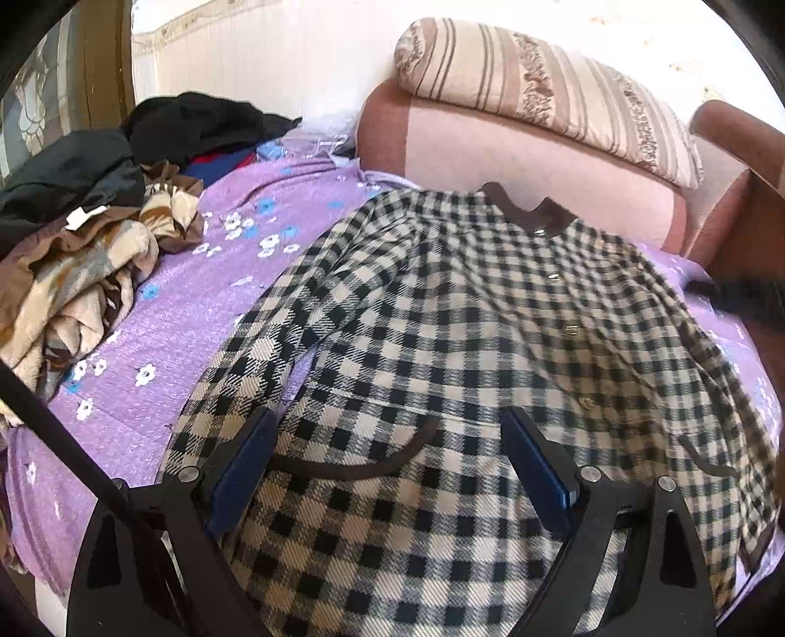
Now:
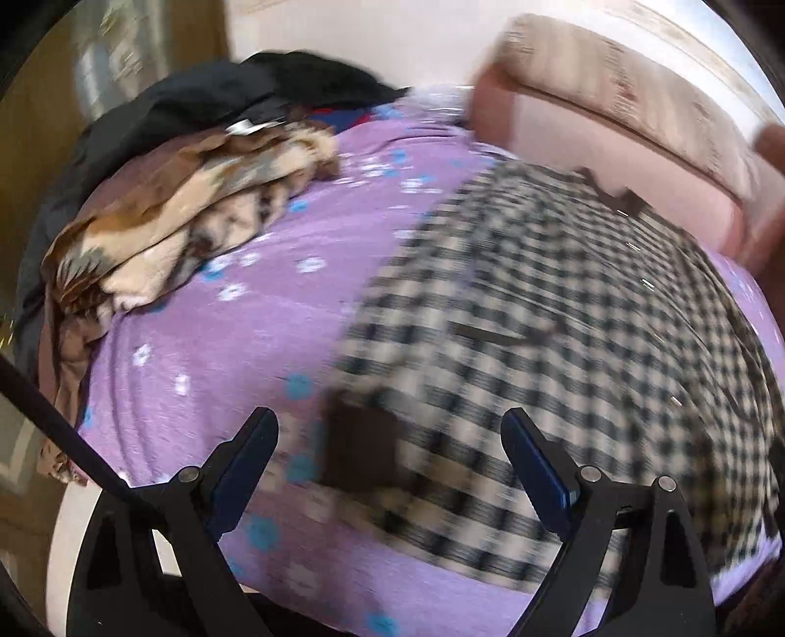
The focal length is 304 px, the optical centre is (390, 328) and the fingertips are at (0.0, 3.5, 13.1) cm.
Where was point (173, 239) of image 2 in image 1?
[30, 358]
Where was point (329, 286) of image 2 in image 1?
[156, 406]
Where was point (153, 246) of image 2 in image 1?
[14, 367]
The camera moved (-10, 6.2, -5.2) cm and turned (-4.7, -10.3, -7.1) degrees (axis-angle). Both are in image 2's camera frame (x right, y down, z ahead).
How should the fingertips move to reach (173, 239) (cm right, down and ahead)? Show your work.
Match in image 1: (30, 358)
Lens distortion: too large to triangulate
Depth ≈ 22.9 cm
Right of the camera ≈ -20.9 cm
Down from the camera ≈ -8.6 cm
Offset = (right, down, depth) − fingertips = (-20.9, -8.6, 22.9) − (0.0, 3.5, 13.1) = (-20.9, -12.1, 9.8) cm
If I closed now, would that point be between the fingertips? no
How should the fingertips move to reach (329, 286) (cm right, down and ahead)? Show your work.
Match in image 1: (156, 406)
Lens distortion: too large to triangulate
Depth ≈ 26.9 cm
Right of the camera = (x − centre x) × depth / focal length = (329 − 390) × 26.9 / 304 = -5.4 cm
Down from the camera = (y − centre y) × depth / focal length = (286 − 328) × 26.9 / 304 = -3.7 cm
Offset = (right, down, depth) − fingertips = (-5.4, -3.7, 26.9) − (0.0, 3.5, 13.1) = (-5.4, -7.2, 13.8) cm
If I closed now, would that point be between the fingertips? no
